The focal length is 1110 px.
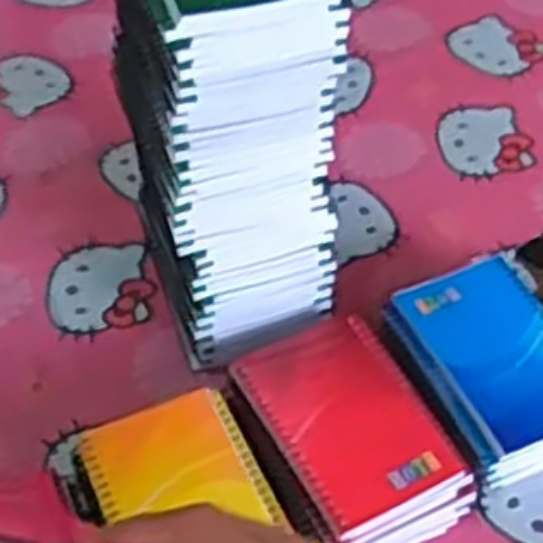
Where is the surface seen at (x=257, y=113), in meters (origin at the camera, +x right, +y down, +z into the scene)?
(-0.007, -0.081, 0.567)

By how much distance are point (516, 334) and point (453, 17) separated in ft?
1.32

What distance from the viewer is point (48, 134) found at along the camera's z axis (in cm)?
88.3

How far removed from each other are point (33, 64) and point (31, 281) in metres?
0.25

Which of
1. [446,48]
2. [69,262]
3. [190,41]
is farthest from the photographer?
[446,48]

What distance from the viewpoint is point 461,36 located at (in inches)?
38.21

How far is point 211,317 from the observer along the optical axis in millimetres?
691

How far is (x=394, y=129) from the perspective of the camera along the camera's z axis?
0.88m

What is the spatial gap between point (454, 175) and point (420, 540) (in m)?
0.31

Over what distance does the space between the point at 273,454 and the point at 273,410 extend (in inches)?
1.01

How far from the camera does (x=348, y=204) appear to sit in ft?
2.72

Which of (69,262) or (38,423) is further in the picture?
(69,262)

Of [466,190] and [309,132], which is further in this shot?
[466,190]

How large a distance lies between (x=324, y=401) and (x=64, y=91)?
15.90 inches

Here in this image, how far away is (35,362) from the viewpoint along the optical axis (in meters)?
0.73

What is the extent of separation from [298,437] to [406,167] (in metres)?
0.29

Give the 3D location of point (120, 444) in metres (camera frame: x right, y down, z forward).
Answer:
(-0.085, 0.097, 0.633)

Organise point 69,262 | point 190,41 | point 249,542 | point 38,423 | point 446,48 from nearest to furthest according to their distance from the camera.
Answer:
point 249,542
point 190,41
point 38,423
point 69,262
point 446,48

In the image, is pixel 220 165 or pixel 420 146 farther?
pixel 420 146

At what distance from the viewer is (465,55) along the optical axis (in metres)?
0.95

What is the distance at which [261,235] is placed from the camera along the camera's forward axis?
2.122 ft

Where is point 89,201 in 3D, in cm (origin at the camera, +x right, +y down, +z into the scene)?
(-13.7, -5.3, 83.4)

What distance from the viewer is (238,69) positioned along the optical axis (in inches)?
21.20
